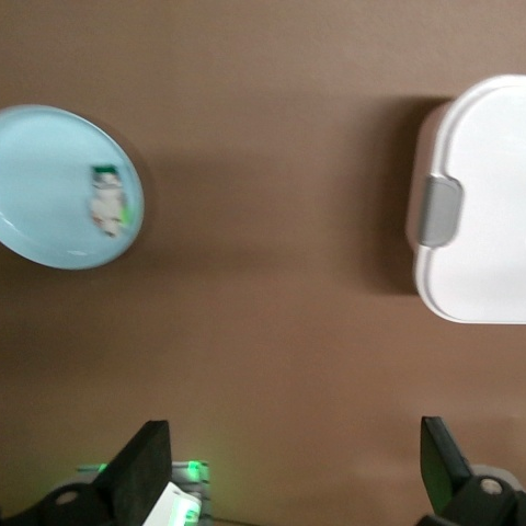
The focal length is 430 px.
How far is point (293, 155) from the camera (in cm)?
50.7
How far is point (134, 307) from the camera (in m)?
0.559
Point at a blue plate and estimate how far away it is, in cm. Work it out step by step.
Position in the image: (56, 192)
Edge pixels: (56, 109), (56, 266)
Size in the image = 266 - 109 = 157 px
True size ≈ 18.4 cm
Depth = focal length × true size / size in the image = 430 × 18.4 / 157 = 50.4 cm
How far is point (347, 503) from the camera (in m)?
0.741
